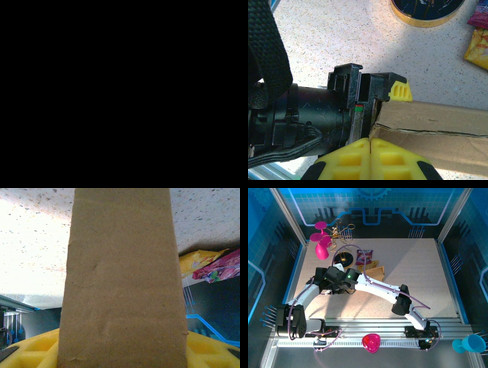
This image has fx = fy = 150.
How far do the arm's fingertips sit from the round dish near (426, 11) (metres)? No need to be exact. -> 0.30 m.
